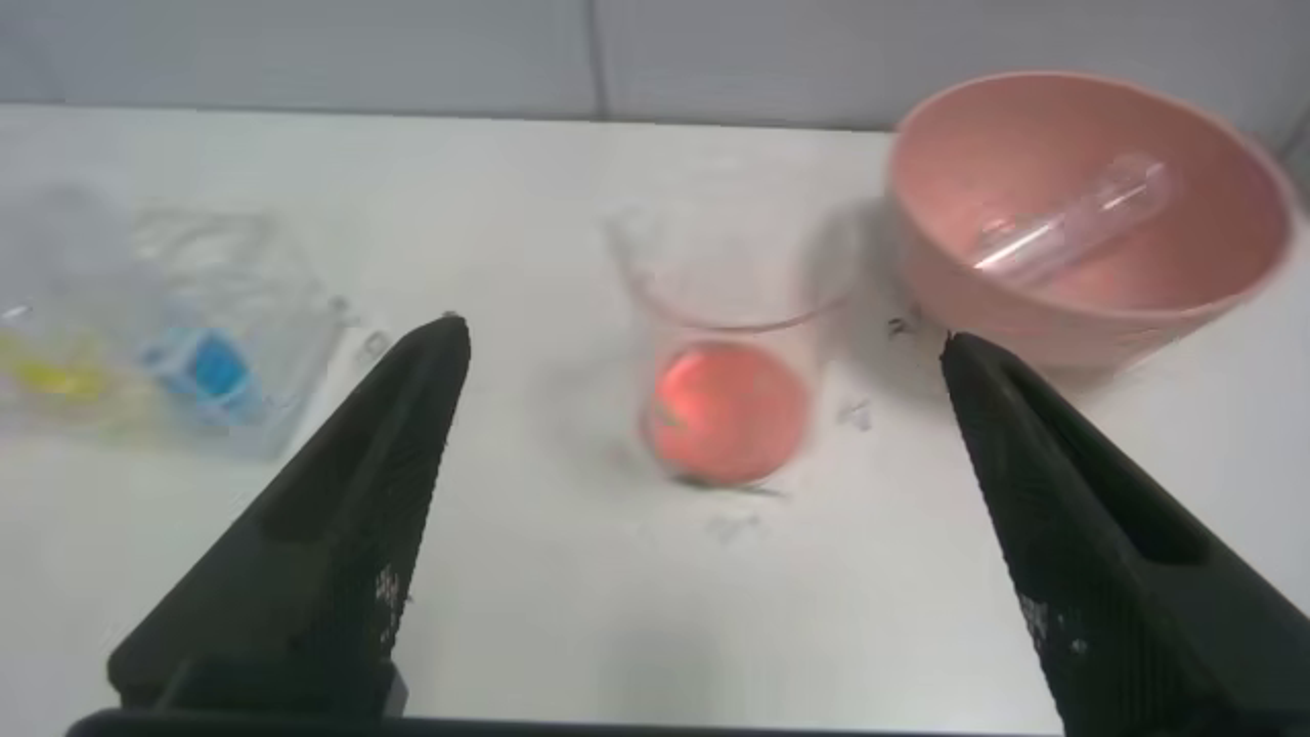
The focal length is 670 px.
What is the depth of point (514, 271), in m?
0.356
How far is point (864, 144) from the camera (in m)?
0.398
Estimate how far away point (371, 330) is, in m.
0.338
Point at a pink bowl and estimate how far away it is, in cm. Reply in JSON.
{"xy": [1012, 140], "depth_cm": 32.1}
